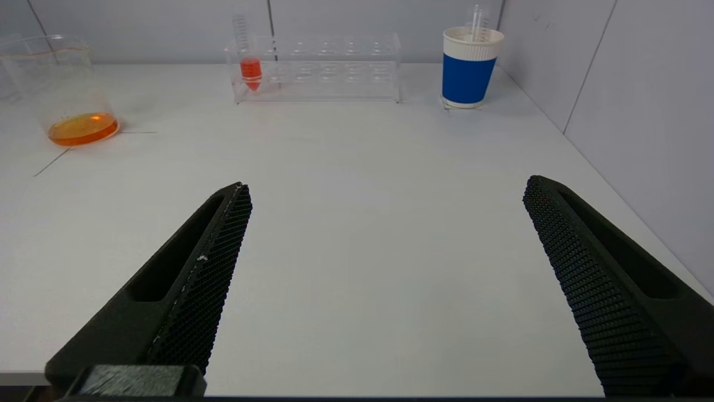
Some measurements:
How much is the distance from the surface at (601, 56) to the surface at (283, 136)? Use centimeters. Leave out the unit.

35.7

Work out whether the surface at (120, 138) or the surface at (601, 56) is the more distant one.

surface at (120, 138)

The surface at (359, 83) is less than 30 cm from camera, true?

no

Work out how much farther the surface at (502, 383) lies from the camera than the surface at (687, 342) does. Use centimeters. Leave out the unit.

14.7

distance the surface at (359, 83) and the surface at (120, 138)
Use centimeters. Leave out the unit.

31.8

